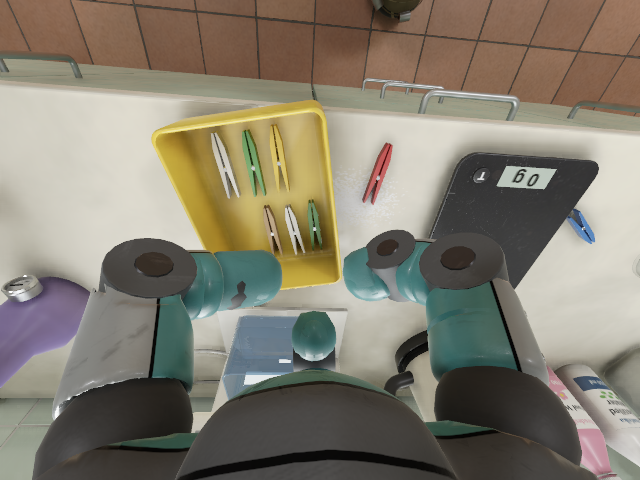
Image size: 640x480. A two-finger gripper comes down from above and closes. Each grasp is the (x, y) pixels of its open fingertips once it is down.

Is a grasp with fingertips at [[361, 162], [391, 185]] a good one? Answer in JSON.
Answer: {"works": true}

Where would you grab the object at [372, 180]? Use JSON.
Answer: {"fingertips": [[362, 171], [391, 177]]}

